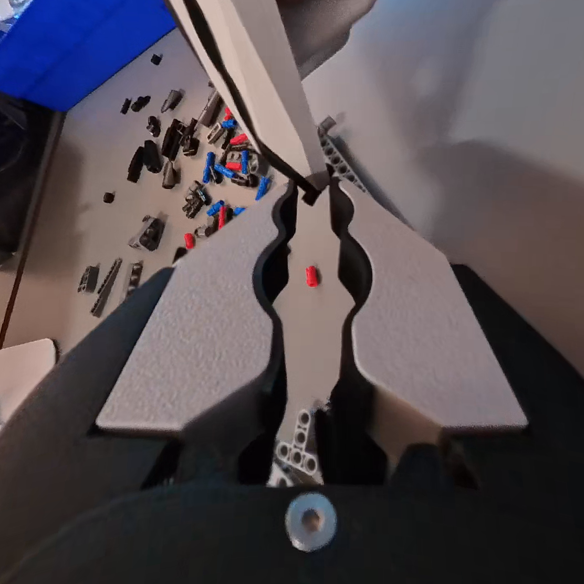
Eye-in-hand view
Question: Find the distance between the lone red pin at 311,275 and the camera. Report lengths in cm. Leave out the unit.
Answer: 21.2

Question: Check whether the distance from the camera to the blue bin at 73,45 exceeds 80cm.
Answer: No.

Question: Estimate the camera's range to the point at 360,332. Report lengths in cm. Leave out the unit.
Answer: 8.0

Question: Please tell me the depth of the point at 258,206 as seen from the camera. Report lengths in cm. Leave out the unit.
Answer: 11.4

